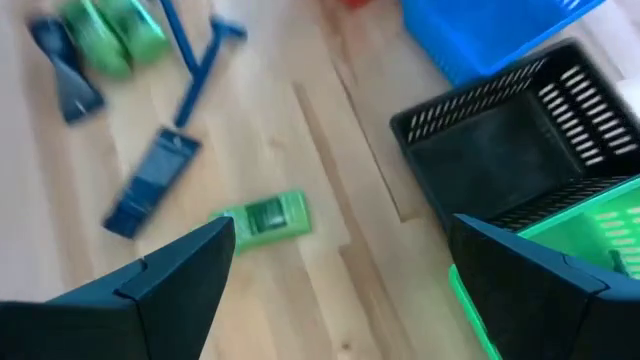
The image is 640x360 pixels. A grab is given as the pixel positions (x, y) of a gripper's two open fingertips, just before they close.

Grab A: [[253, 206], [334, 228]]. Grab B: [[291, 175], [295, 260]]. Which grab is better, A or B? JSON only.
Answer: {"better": "B", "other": "finger_hits_object"}

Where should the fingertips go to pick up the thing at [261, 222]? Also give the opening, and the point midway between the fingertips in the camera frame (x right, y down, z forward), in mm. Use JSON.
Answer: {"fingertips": [[268, 189], [283, 254]], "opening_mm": 57, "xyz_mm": [-36, 35, 276]}

